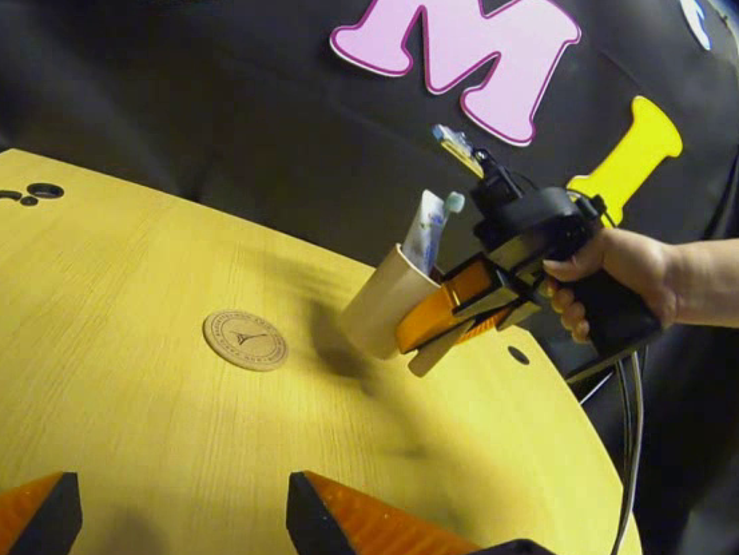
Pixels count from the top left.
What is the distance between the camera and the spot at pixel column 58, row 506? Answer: 3.7 in
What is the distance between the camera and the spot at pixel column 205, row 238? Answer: 21.4 in
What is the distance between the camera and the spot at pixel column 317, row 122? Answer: 22.7 in
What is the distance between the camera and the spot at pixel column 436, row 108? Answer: 23.6 in
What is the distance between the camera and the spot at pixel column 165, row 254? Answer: 17.8 in
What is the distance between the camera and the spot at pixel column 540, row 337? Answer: 37.6 in
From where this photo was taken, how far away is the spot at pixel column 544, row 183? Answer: 28.2 in
